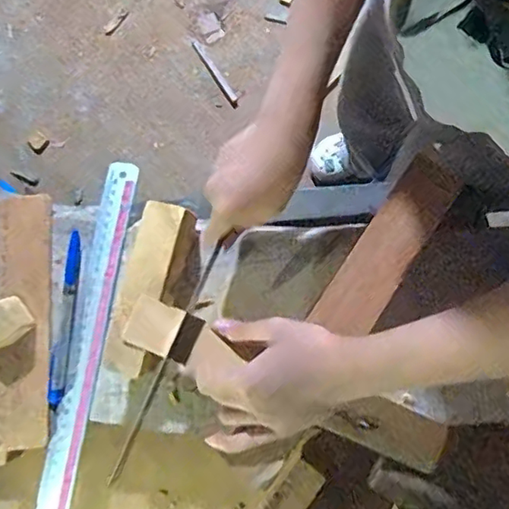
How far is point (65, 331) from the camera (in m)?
0.48
